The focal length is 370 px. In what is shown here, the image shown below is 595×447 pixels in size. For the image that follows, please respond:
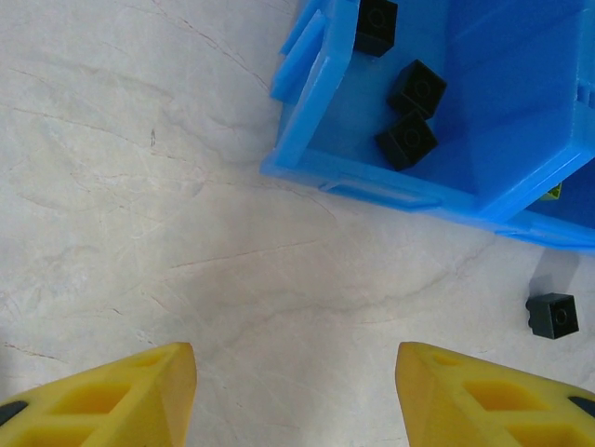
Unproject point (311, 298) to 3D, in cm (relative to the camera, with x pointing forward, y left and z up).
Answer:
(25.8, -1.4, -5.2)

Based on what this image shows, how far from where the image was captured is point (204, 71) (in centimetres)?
24.0

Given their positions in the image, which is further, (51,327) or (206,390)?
(206,390)

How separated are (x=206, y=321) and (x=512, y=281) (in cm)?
26.6

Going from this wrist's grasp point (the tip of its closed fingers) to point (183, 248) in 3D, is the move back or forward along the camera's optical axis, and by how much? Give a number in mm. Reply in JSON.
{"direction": "forward", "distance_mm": 138}

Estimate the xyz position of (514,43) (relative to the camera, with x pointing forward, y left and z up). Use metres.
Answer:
(0.239, -0.147, 0.120)

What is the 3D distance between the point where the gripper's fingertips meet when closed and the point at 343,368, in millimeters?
188

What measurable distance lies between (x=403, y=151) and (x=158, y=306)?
0.200 metres

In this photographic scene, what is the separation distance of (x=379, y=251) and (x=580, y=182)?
0.207 metres

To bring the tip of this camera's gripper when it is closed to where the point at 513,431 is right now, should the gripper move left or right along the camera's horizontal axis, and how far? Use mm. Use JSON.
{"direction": "right", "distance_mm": 34}

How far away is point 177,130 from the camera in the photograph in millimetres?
233

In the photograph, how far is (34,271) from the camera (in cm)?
20.4

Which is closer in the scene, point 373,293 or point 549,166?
point 549,166

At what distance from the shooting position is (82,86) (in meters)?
0.216

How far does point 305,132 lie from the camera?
0.588ft

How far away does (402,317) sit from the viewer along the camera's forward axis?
0.282 m

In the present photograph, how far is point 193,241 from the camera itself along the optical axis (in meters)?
0.233

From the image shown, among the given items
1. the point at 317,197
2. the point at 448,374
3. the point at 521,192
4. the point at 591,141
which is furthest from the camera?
the point at 317,197

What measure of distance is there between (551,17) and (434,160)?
0.361 ft

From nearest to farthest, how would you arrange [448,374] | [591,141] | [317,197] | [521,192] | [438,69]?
[448,374] → [591,141] → [521,192] → [317,197] → [438,69]

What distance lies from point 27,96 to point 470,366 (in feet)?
0.825

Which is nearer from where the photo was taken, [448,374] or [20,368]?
[448,374]

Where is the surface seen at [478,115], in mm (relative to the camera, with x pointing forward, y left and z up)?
(256, -132, 77)

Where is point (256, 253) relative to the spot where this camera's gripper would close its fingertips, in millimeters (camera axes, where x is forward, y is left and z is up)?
(154, 25, 16)

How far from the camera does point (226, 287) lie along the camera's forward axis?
239mm

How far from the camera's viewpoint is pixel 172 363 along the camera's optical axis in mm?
77

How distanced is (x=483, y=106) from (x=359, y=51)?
0.099 metres
